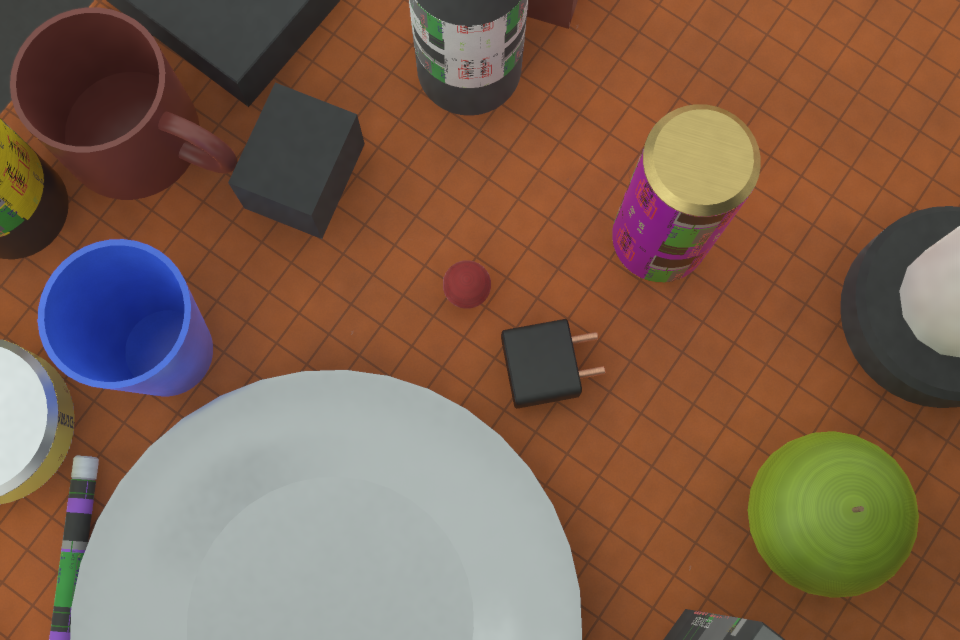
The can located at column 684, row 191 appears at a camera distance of 539 millimeters.
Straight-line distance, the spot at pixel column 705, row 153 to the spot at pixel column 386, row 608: 282 millimeters.
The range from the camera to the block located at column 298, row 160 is 634 millimeters.
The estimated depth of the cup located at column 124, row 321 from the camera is 645 millimeters.
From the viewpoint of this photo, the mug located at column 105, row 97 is 685 millimeters away.
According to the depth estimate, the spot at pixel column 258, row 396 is 634 millimeters from the camera.
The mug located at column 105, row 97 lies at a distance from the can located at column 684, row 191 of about 342 millimeters.
